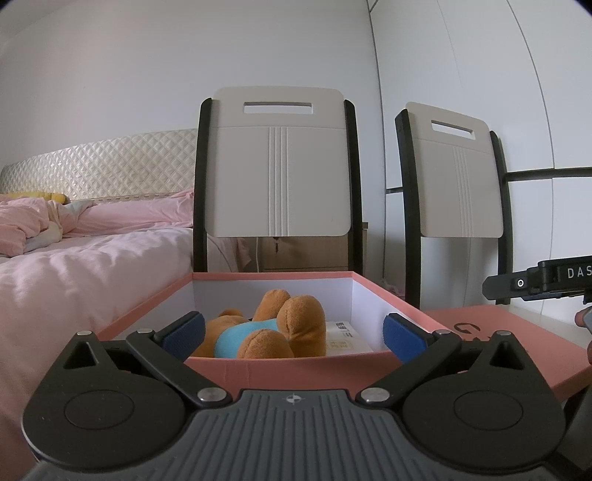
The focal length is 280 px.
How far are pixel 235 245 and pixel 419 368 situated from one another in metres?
1.117

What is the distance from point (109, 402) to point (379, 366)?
163mm

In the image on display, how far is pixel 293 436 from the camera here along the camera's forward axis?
0.153 feet

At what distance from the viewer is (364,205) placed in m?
1.447

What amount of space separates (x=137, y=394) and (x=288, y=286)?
43.8 cm

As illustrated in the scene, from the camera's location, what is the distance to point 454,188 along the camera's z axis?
57.1 cm

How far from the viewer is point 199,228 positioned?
0.519 meters

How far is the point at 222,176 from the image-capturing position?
20.81 inches

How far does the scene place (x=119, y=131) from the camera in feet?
4.026

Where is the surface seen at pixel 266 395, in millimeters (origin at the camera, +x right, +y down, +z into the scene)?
(-7, 36, 61)

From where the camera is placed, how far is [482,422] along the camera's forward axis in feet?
0.136

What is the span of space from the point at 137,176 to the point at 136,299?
115.4cm

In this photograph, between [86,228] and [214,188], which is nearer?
[214,188]

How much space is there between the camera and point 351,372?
166mm

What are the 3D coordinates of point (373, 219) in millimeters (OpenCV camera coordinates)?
(434, -160, 1464)

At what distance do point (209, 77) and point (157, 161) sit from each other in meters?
0.557

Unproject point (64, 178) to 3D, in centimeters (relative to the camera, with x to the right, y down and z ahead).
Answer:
(-129.8, -39.7, 112.9)

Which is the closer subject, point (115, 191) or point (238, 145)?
point (238, 145)

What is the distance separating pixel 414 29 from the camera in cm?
90.0

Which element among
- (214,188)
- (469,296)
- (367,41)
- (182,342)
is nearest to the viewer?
(182,342)

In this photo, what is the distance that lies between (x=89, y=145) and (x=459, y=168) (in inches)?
66.18

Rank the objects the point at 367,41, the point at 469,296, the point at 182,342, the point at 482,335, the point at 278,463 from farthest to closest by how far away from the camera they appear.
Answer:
1. the point at 367,41
2. the point at 469,296
3. the point at 482,335
4. the point at 182,342
5. the point at 278,463

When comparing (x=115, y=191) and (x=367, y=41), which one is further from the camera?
(x=367, y=41)
